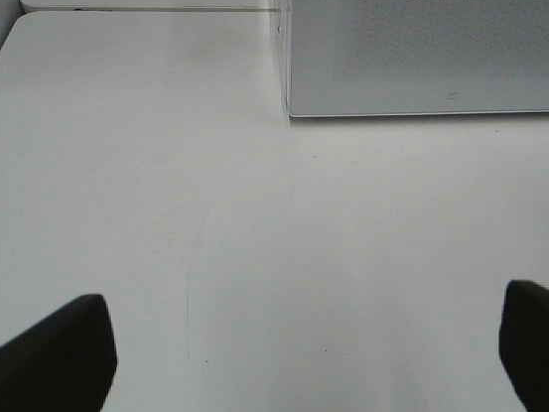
Input: For a straight-on approach to the microwave at pixel (450, 54), what lateral and vertical repositioning does the gripper need first?
Output: 14.8cm right, 4.4cm up
Input: please estimate depth for the microwave at pixel (450, 54)
Output: 49.5cm
